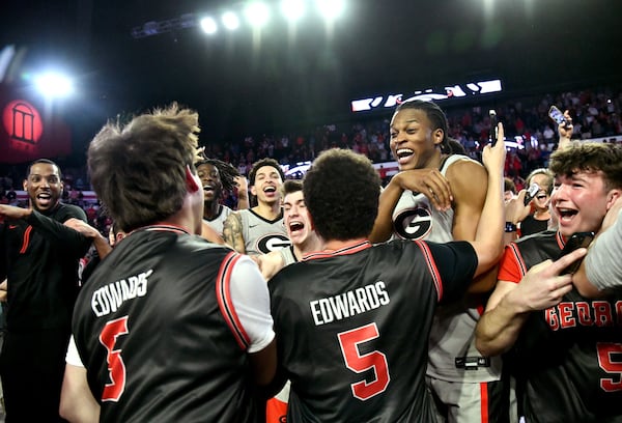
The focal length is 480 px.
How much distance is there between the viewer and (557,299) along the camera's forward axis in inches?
60.0

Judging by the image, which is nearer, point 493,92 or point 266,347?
point 266,347

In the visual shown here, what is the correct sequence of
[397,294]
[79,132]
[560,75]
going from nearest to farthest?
[397,294]
[560,75]
[79,132]

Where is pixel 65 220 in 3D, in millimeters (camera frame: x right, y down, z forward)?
(-1980, 71, 3869)

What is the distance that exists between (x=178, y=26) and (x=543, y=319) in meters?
16.5

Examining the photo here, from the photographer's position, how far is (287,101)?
20094mm

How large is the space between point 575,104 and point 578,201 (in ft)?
52.5

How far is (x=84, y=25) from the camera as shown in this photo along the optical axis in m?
16.1

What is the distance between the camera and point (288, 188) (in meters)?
3.37

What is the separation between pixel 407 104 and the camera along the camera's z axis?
2.79 metres

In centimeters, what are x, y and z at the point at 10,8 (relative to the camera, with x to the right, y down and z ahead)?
(-978, -660, 1561)

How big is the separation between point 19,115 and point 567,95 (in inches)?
759

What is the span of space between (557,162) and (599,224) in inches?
12.1

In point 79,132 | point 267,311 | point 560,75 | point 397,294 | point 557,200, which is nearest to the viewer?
point 267,311

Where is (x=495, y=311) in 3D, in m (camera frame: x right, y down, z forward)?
(0.69, 0.37, 1.79)

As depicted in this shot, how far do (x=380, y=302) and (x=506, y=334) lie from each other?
0.51 m

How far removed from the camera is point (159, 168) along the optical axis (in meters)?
1.41

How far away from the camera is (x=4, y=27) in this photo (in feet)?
52.1

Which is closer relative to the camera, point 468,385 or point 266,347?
point 266,347

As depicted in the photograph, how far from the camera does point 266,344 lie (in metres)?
1.41

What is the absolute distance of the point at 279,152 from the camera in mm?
19094

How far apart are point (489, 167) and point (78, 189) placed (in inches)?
731

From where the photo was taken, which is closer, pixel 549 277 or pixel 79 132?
pixel 549 277
